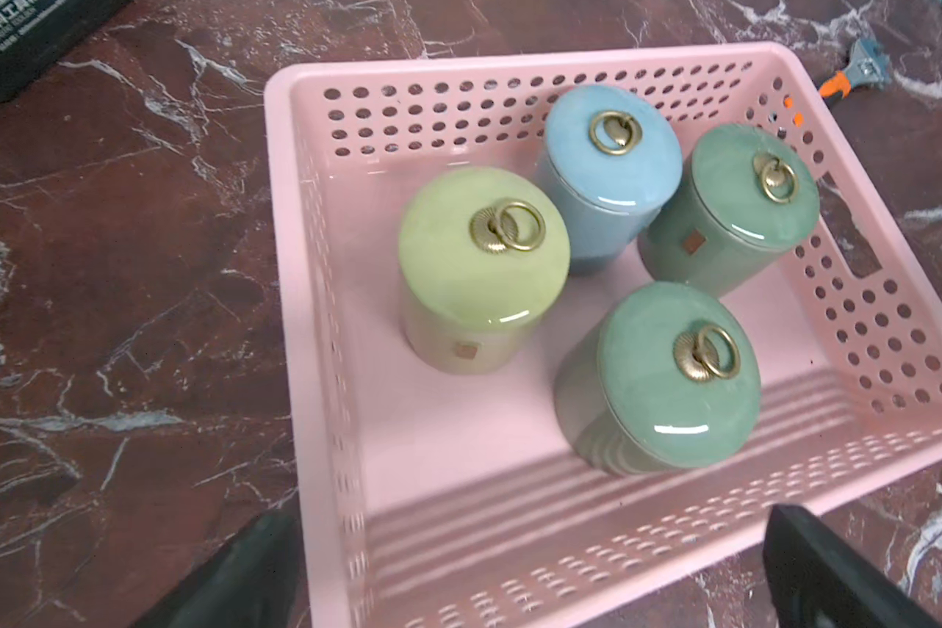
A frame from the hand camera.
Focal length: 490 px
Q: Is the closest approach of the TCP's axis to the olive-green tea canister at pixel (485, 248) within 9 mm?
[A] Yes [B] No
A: B
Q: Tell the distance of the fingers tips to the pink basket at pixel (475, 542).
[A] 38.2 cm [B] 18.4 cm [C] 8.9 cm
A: B
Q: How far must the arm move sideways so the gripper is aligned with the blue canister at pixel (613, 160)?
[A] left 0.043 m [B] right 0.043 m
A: B
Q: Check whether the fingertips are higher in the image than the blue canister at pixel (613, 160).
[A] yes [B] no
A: B
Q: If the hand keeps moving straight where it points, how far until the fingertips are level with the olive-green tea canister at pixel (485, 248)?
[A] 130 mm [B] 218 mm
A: A
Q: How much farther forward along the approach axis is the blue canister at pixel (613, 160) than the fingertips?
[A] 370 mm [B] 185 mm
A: B
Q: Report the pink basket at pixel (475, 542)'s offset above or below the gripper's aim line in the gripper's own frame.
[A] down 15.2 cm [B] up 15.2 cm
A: A
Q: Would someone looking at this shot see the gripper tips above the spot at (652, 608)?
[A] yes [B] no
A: A
